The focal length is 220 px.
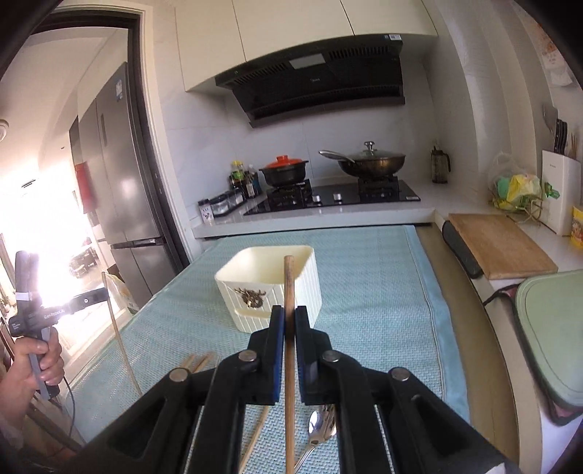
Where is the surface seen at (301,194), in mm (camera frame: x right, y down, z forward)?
(65, -269, 1024)

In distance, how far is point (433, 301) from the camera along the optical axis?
1.185 ft

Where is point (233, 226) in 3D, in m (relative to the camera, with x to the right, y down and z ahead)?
(-0.227, -0.110, 0.917)

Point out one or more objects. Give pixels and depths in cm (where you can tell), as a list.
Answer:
- wooden cutting board (499, 244)
- fridge (120, 175): 94.5 cm
- metal spoon (319, 430): 20.7 cm
- knife block (559, 190)
- green board (550, 325)

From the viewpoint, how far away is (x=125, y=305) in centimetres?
182.4

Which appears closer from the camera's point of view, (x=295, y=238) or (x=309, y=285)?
(x=309, y=285)

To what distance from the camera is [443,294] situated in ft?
1.230

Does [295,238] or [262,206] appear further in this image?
[262,206]

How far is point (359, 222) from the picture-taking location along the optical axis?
74.0cm

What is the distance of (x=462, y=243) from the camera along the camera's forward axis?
1.332ft

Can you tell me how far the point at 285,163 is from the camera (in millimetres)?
991

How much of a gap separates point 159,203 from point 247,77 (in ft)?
2.434

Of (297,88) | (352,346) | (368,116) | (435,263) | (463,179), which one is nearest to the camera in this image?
(352,346)

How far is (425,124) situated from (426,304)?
3.605 ft

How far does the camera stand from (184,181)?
95.0 cm

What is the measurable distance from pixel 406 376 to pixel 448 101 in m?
1.156

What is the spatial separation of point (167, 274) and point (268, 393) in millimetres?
1285

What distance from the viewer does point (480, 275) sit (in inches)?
12.21
